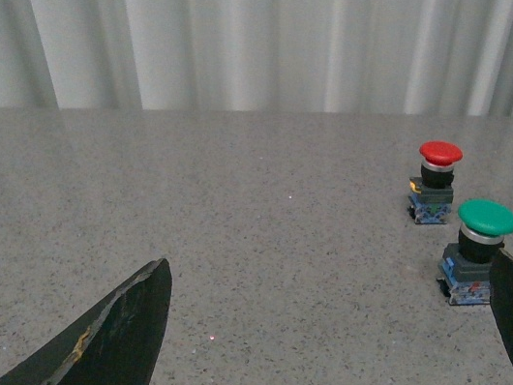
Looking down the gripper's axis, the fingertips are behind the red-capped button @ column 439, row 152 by 0.245 m.
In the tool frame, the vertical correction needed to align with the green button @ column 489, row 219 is 0.083 m down.
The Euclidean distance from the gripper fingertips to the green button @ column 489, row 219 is 0.209 m.
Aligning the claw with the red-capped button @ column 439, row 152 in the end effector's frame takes 0.131 m right and 0.081 m down.
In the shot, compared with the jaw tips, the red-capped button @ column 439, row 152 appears higher.
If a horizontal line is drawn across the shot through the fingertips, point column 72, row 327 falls below it.
